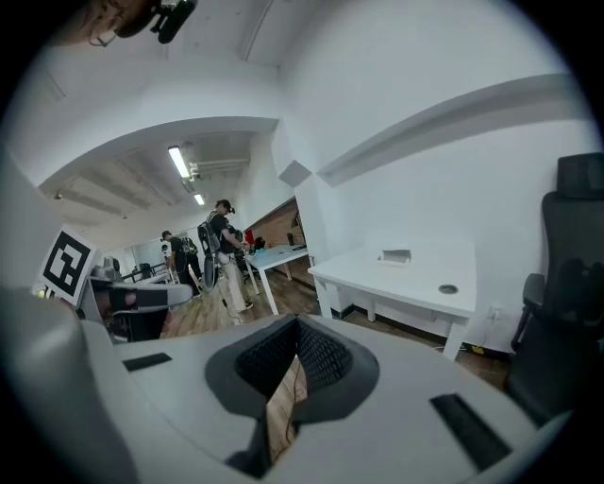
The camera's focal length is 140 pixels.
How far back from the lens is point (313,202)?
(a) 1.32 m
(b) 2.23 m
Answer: (a) 1.32 m
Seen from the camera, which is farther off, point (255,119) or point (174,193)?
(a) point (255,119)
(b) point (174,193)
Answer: (b) point (174,193)
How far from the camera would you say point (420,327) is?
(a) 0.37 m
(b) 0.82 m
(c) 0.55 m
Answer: (b) 0.82 m
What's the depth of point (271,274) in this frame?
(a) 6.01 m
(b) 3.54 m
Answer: (b) 3.54 m
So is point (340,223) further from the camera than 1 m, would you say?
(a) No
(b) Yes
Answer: (b) Yes
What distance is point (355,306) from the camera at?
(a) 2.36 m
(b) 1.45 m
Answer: (b) 1.45 m
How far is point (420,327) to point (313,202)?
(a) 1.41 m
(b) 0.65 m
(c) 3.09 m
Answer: (a) 1.41 m
